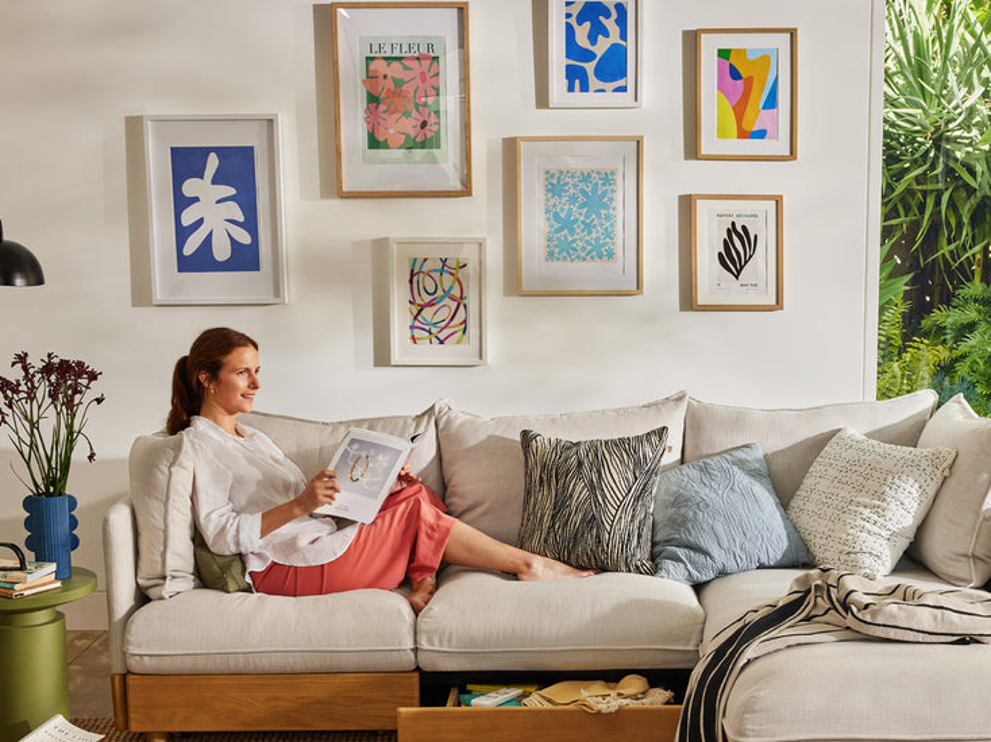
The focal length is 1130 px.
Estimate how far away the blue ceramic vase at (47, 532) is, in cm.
304.9
